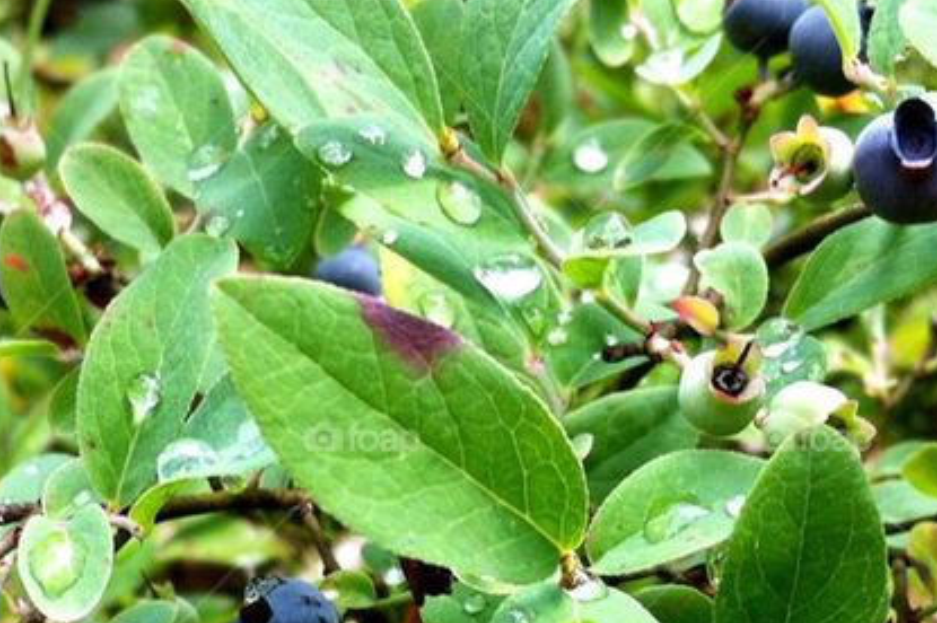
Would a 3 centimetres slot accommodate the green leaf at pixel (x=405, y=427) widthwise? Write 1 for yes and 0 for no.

1

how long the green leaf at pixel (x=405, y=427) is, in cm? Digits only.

3.0

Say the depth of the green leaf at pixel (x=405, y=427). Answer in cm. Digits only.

13.8

